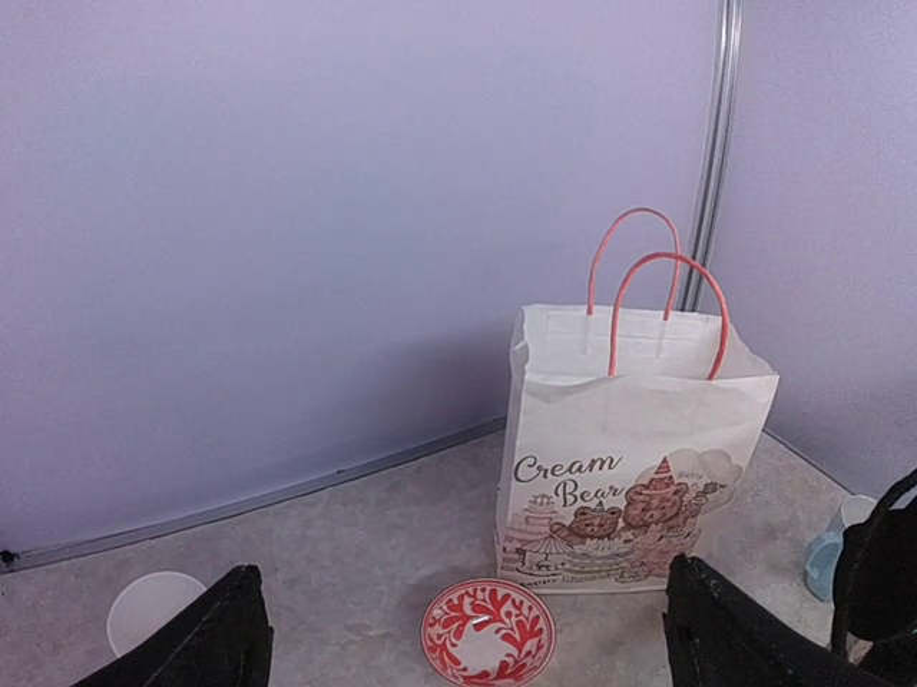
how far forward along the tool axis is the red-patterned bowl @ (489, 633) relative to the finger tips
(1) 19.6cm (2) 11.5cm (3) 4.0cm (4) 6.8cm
1
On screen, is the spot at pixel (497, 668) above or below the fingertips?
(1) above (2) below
2
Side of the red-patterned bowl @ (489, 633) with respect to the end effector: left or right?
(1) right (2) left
1
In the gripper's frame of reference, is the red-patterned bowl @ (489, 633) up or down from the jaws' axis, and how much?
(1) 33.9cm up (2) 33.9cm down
2
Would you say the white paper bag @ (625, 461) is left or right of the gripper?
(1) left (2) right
2
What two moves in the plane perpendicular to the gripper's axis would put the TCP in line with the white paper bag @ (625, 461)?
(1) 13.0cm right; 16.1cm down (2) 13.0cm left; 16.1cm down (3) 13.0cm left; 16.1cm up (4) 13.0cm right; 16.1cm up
1
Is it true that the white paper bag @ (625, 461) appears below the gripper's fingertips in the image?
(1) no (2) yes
1
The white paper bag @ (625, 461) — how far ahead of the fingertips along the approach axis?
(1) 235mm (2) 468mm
1
